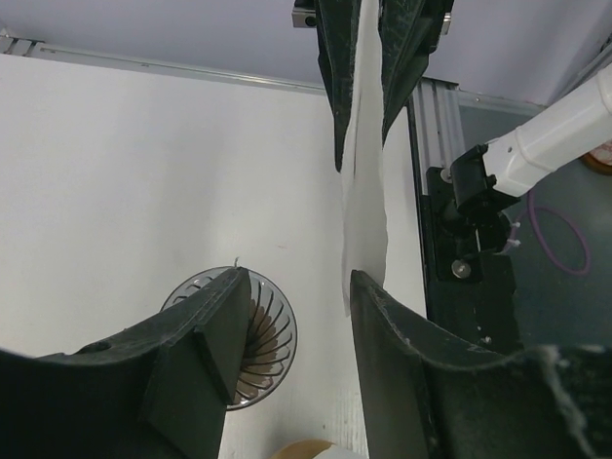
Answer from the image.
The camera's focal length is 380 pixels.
farther one between the surface at 6,127 and the surface at 283,334 = The surface at 6,127.
the surface at 445,265/the surface at 39,277 farther from lens = The surface at 445,265.
deeper of the surface at 515,269 and the surface at 573,171 = The surface at 573,171.
distance camera to the surface at 274,267 = 0.54 metres.
the surface at 6,127 distance from the surface at 515,269 = 0.80 metres.
